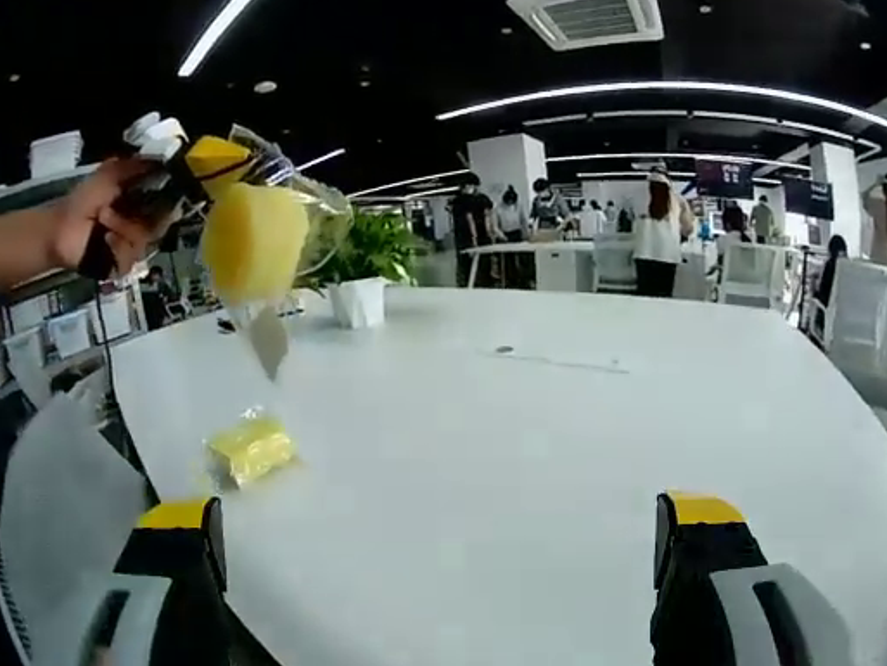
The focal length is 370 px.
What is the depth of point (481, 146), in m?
5.45
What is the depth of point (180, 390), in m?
0.63
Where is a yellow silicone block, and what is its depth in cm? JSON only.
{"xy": [255, 234], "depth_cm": 18.5}
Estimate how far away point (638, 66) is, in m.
2.54
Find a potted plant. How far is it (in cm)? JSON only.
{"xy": [374, 256], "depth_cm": 87.4}
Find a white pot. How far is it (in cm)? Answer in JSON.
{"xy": [358, 300], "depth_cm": 92.0}
